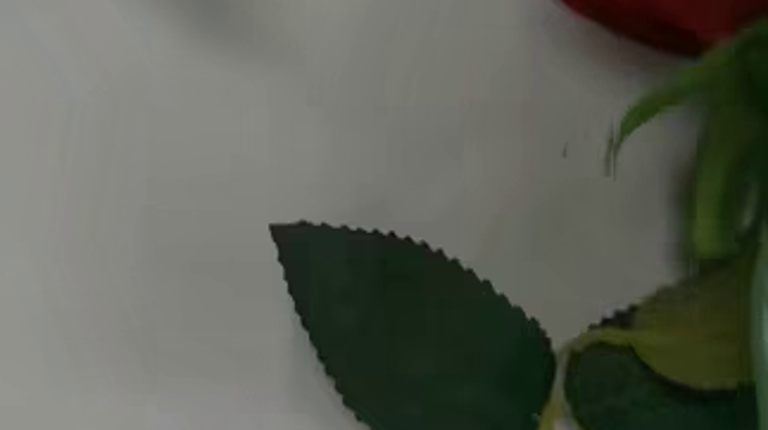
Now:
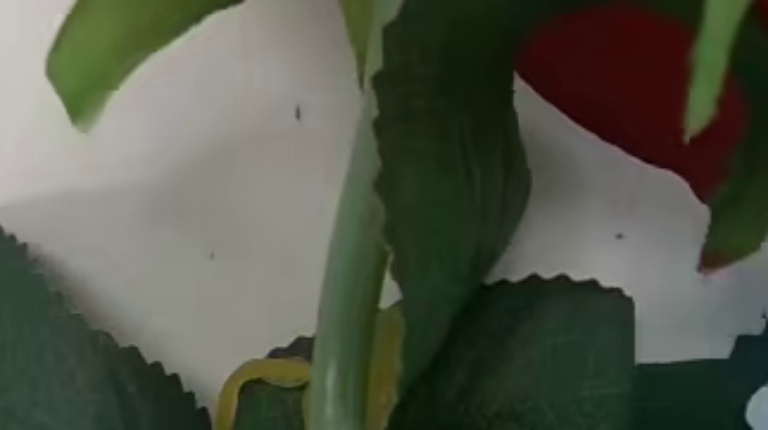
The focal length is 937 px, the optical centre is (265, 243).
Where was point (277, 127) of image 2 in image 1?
[549, 156]
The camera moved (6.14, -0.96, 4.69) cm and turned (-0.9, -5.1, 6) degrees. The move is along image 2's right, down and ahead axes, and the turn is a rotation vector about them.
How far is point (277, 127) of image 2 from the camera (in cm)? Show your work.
In image 1: (549, 156)
Lens distortion: small
Corrected for the turn = (549, 156) rotated by (0.9, 5.1, -6) degrees = (631, 104)
Disparity in x = 631 - 277 = 354 px
Pixels from centre = 631 - 265 = 366 px
Depth = (focal length * move right - pixels from centre * move ahead) / disparity = (937 * 6.14 - 366 * 4.69) / 354 = (5753.18 - 1716.54) / 354 = 4036.64 / 354 = 11.4 cm
